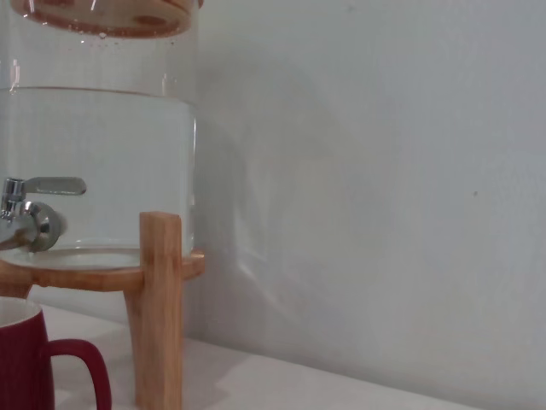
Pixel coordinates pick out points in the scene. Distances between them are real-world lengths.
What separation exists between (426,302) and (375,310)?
0.044 meters

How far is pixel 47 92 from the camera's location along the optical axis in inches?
13.92

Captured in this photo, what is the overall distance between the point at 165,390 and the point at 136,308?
0.197ft

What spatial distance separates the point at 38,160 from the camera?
0.351 metres

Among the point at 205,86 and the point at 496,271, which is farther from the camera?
the point at 205,86

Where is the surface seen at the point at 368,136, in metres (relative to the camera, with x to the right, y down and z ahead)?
(0.074, -0.060, 0.429)

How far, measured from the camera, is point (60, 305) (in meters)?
0.655

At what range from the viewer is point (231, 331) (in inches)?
20.43

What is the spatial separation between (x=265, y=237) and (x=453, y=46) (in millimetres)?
229

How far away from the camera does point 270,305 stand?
494 millimetres

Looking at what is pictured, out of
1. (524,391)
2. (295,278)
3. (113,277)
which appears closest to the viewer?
(113,277)

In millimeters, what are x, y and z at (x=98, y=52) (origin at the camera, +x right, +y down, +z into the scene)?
(-125, -108, 361)

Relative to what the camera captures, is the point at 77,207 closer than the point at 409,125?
Yes

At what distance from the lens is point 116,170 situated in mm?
361

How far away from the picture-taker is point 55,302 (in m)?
0.662

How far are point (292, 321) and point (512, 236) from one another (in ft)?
0.678

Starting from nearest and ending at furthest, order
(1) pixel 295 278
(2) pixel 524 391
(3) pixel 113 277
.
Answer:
(3) pixel 113 277 < (2) pixel 524 391 < (1) pixel 295 278

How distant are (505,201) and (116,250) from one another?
0.283 meters

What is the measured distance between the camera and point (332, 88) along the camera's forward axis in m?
0.441

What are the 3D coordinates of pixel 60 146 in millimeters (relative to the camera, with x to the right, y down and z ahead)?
(-147, -41, 352)

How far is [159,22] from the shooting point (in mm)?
378

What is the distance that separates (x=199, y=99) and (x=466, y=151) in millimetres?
259
